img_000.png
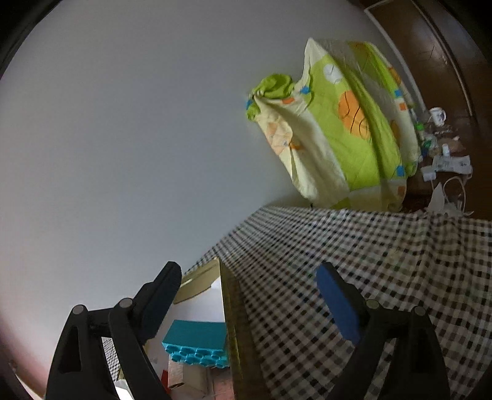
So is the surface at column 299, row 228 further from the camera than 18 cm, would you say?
Yep.
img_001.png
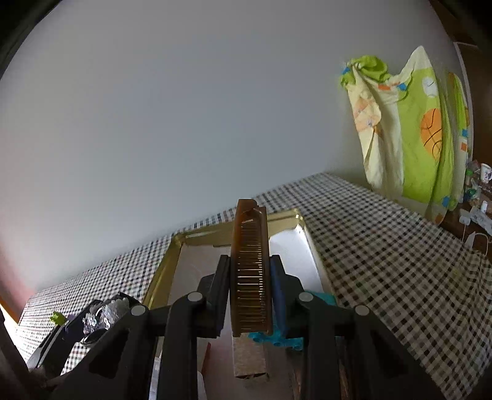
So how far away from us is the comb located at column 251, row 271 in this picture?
It's 11.1 cm away.
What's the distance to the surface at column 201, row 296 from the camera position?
I'd say 7.8 cm.
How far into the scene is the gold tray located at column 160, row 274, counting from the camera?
I'd estimate 21.7 cm.
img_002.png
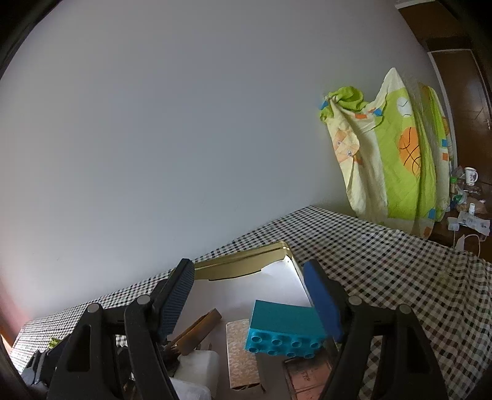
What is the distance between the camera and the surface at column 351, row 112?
Roughly 44.4 cm.
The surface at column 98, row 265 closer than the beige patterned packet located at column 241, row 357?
Nope.
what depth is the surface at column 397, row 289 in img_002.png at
It's roughly 16.8 cm from the lens.
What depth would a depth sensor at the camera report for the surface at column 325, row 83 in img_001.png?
The depth is 36.5 cm.
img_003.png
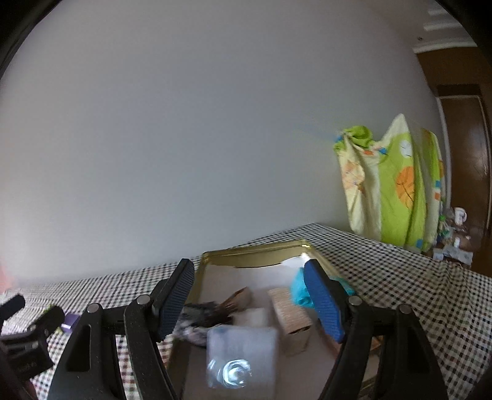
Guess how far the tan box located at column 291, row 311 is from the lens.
Roughly 17.2 cm.
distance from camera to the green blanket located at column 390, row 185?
Approximately 53.2 cm.
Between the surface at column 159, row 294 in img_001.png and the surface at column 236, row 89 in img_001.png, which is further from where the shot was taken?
the surface at column 236, row 89 in img_001.png
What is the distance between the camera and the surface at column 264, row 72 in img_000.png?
Its depth is about 50.8 cm.
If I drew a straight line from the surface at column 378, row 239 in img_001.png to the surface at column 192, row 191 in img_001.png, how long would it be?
My estimate is 35.7 cm.
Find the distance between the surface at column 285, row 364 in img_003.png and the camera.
Roughly 14.0 cm from the viewpoint.
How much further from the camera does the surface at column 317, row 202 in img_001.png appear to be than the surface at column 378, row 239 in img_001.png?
The surface at column 317, row 202 in img_001.png sits 12.6 cm further back.
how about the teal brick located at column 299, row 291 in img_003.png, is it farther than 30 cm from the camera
Nope.
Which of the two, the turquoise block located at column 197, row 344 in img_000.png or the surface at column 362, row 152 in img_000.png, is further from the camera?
That's the surface at column 362, row 152 in img_000.png.
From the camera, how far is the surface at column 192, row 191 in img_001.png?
Roughly 38.7 cm.
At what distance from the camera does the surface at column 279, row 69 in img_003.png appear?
I'd estimate 45.9 cm.
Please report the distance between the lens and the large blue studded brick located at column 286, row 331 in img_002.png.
Depth: 12.0 cm.
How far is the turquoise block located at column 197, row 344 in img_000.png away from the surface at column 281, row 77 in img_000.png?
Roughly 66.8 cm in a straight line.
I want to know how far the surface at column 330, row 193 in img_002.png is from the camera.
Roughly 53.3 cm.
